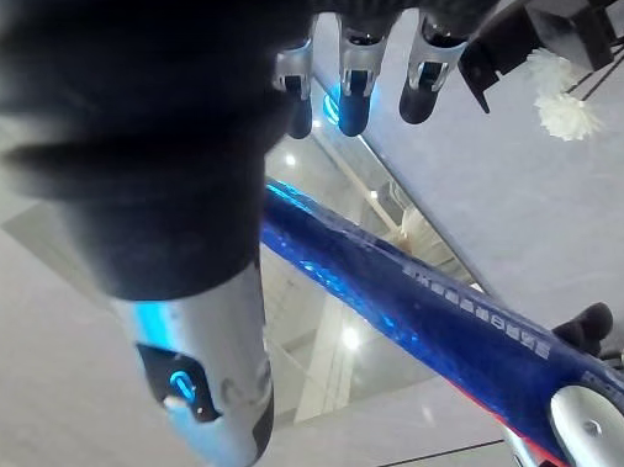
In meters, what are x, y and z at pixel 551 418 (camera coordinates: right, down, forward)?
(0.056, 0.043, 0.090)

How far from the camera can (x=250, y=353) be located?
0.222ft

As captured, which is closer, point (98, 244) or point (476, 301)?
point (98, 244)

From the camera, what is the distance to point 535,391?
93 mm

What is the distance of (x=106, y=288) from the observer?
0.06m

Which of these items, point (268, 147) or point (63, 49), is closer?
point (63, 49)

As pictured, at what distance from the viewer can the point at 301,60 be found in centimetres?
14.2

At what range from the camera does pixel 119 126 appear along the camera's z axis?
4.1cm

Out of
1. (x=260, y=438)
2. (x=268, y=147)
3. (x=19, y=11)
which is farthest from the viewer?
(x=260, y=438)

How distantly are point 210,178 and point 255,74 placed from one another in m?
0.01

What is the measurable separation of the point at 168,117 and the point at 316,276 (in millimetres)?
102

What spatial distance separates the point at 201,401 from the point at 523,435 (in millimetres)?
88

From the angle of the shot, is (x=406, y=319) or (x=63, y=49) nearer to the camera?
(x=63, y=49)

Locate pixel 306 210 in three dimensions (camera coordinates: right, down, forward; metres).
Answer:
(-0.002, -0.008, 0.120)

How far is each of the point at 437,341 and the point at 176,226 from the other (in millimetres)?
96

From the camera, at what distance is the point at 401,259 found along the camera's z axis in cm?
11.2

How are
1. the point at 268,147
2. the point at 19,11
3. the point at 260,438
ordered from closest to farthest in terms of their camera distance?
1. the point at 19,11
2. the point at 268,147
3. the point at 260,438

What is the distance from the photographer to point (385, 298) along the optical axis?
0.382 feet

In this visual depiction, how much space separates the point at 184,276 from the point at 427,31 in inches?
5.88

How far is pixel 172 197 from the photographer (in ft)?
0.15

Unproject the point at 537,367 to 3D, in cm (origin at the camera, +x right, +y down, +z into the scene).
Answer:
(5.4, 3.2, 9.4)

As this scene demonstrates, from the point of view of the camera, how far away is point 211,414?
6.8 centimetres

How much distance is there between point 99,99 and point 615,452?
11.4 centimetres
